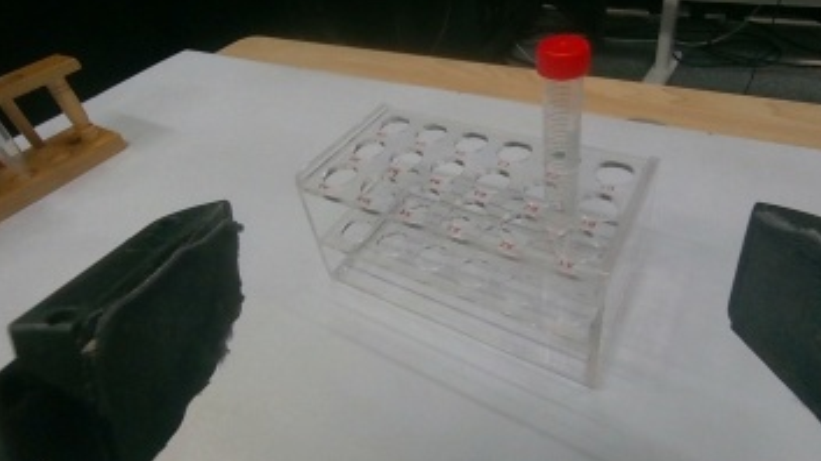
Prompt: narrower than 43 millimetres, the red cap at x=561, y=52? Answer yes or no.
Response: Yes

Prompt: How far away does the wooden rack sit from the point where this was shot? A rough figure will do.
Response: Looks like 432 millimetres.

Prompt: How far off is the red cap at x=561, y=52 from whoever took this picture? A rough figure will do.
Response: Approximately 196 millimetres.

